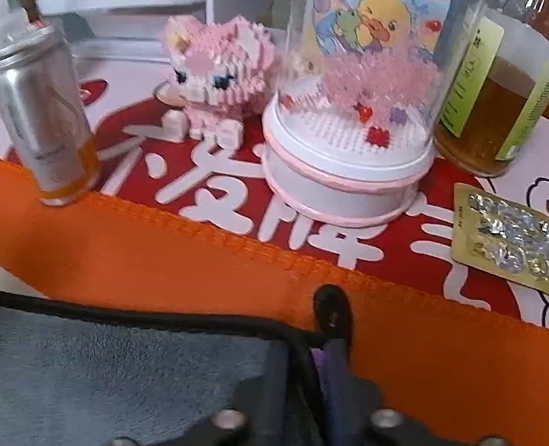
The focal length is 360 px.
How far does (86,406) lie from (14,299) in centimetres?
7.6

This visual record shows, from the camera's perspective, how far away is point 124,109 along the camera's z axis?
274 millimetres

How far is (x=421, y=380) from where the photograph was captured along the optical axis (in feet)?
0.48

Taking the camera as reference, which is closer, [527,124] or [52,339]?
[52,339]

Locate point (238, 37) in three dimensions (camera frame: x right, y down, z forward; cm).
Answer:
(-2.4, -11.5, 19.8)

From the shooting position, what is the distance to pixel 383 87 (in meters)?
0.17

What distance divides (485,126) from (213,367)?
22.3 cm

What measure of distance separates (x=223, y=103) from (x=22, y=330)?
179 mm

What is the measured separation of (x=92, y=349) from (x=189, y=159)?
0.14m

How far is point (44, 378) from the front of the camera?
0.430ft

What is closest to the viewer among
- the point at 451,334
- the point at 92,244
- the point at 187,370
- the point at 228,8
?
the point at 187,370

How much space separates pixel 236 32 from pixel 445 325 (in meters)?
0.21

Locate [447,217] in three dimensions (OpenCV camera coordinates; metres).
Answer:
(0.113, -0.006, 0.213)

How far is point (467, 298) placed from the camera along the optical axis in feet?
0.58

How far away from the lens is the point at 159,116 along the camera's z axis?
0.870 ft

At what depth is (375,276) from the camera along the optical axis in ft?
0.60

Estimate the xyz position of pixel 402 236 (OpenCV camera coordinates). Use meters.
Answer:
(0.076, 0.007, 0.201)

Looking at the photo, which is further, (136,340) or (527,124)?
(527,124)

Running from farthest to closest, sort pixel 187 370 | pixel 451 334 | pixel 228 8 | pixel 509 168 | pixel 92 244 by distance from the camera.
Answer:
pixel 228 8
pixel 509 168
pixel 92 244
pixel 451 334
pixel 187 370

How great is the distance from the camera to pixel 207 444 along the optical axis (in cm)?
6.5

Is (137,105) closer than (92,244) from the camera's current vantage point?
No

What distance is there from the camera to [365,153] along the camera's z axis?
17.9 cm

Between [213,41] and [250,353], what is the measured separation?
0.585ft
